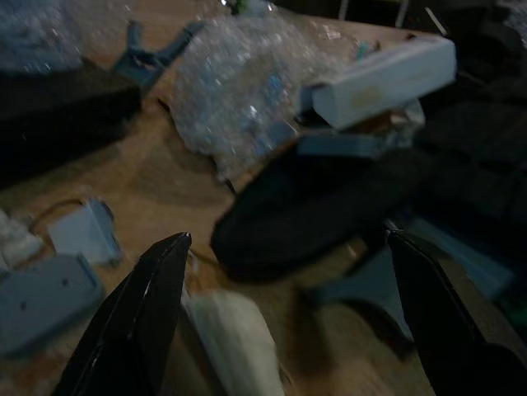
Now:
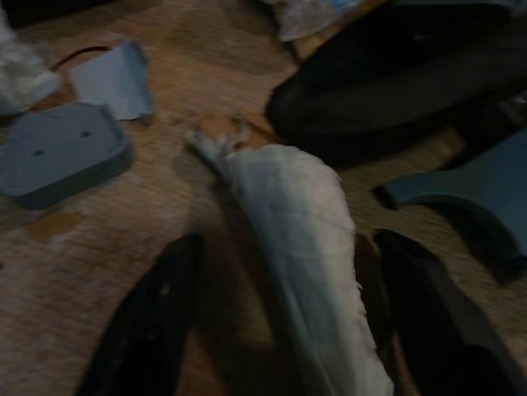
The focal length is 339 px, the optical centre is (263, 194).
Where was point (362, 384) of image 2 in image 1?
out of view
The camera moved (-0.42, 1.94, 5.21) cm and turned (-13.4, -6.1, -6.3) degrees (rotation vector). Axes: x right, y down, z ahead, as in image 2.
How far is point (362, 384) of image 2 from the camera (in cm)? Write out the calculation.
In image 1: out of view, so can't triangulate
Estimated depth ≈ 7.0 cm
